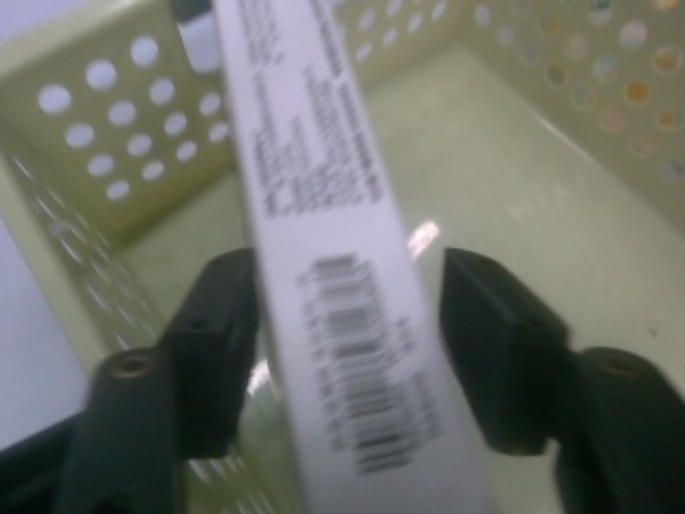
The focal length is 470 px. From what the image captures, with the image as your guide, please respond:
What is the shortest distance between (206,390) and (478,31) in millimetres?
217

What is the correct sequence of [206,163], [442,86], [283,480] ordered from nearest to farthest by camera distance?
[283,480] < [206,163] < [442,86]

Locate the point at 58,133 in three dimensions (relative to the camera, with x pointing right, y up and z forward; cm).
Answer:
(-8.8, 3.8, 13.6)

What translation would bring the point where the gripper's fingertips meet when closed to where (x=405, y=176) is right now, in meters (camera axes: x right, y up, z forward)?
(0.027, 0.042, 0.091)

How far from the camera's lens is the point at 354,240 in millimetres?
76

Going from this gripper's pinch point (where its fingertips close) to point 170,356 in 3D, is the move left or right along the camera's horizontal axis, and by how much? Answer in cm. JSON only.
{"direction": "left", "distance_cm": 2.6}

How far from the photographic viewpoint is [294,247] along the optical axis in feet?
0.249

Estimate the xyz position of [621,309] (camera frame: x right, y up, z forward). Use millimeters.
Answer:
(108, -20, 189)

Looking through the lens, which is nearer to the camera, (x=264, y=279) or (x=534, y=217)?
(x=264, y=279)

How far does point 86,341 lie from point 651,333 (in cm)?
19.5

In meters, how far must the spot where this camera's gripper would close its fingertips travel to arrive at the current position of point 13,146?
0.097

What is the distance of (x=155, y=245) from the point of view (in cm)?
18.5

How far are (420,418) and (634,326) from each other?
0.513ft

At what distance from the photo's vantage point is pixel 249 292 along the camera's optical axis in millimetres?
86

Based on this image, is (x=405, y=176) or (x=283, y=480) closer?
(x=283, y=480)

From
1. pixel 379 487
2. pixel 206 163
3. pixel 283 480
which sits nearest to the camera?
pixel 379 487

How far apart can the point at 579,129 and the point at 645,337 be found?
0.301 feet

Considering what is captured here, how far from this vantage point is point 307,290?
0.074 m

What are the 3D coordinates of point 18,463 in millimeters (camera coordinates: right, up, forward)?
(-43, -27, 57)

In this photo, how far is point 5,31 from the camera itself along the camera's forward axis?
0.226 metres

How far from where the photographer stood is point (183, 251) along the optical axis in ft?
0.608

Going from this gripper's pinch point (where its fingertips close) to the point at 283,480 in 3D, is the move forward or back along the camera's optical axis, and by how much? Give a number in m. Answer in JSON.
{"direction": "forward", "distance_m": 0.045}

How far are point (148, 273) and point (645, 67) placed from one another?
203 millimetres

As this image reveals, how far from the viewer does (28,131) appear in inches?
5.05

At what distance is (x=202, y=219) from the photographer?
19.2 cm

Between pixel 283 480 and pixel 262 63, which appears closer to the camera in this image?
pixel 262 63
